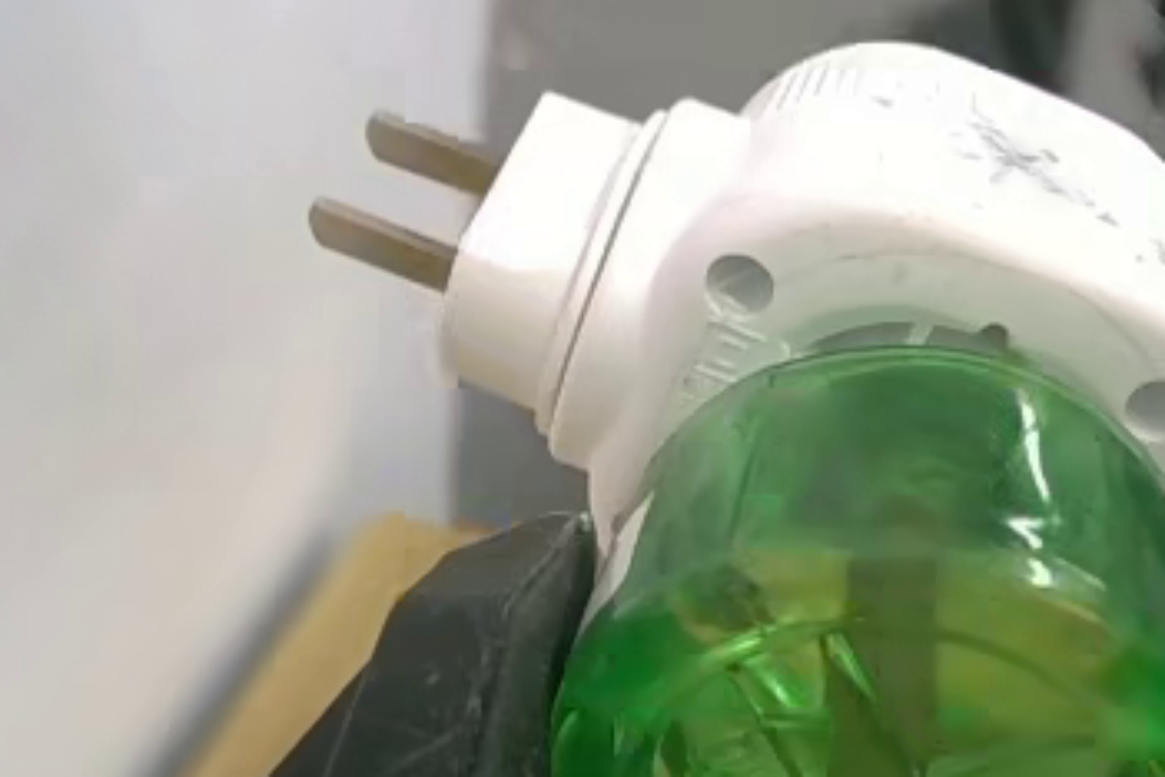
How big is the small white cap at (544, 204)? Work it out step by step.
True span ≈ 2.6 cm
Edges: (484, 388), (578, 104)
Span in pixels = sqrt((578 - 484)^2 + (388 - 104)^2) = 299 px
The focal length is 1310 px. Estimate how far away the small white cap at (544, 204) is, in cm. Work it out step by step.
Distance from the camera = focal length * true span / span in pixels = 1310 * 2.6 / 299 = 11.4 cm
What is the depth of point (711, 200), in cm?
10.1
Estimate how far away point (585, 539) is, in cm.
9.4
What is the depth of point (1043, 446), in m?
0.09
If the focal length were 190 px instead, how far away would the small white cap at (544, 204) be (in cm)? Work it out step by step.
Distance from the camera = focal length * true span / span in pixels = 190 * 2.6 / 299 = 1.7 cm
